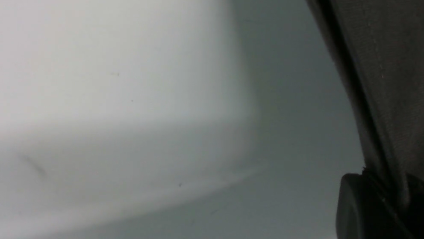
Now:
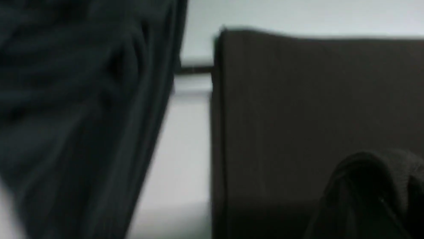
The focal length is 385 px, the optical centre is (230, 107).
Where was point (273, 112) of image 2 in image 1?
out of view
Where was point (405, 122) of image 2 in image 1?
out of view
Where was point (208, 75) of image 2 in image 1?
out of view
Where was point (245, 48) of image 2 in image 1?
out of view
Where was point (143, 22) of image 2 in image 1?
out of view
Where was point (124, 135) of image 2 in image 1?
out of view
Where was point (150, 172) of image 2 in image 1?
out of view
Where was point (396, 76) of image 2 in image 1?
out of view
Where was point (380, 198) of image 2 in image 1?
on the gripper
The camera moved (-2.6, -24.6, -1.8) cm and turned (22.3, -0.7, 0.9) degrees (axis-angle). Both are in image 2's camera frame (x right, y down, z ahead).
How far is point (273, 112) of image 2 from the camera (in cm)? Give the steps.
Match in image 1: out of view, so can't triangulate
Depth ≈ 23.1 cm
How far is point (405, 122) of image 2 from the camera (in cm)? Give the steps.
Match in image 1: out of view, so can't triangulate
Depth ≈ 24.4 cm
